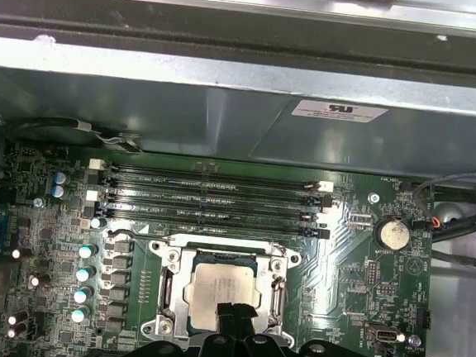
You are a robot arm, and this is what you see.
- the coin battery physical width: 0.9 inches
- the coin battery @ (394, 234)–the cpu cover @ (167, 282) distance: 6.1 inches
